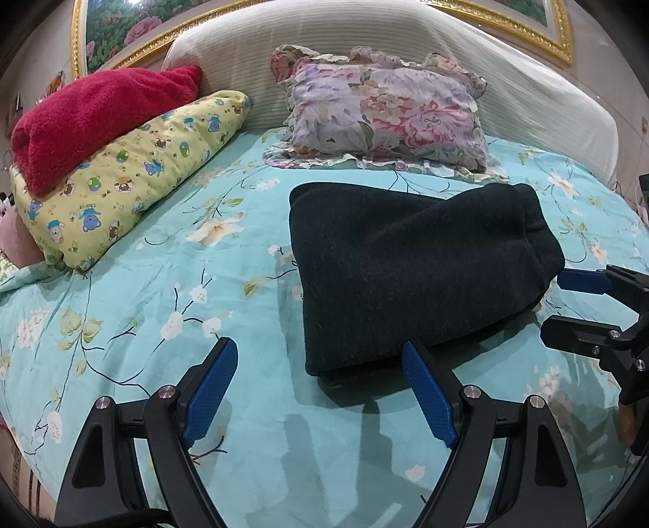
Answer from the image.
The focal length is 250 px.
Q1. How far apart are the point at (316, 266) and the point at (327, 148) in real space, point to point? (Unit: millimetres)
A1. roughly 329mm

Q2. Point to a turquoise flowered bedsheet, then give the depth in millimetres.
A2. (170, 293), 205mm

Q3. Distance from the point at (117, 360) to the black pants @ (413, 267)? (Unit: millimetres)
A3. roughly 242mm

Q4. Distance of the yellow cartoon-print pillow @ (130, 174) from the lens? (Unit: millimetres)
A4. roughly 280mm

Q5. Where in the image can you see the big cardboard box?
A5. I don't see any big cardboard box in this image.

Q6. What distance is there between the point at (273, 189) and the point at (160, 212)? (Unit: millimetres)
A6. roughly 184mm

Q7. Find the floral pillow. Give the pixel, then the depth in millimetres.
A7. (385, 113), 355mm

